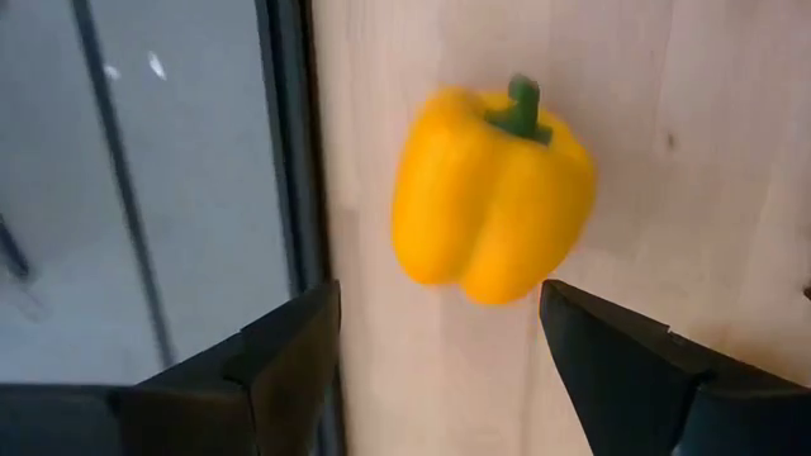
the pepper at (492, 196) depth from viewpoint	13.4cm.
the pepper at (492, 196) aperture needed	7.0cm.
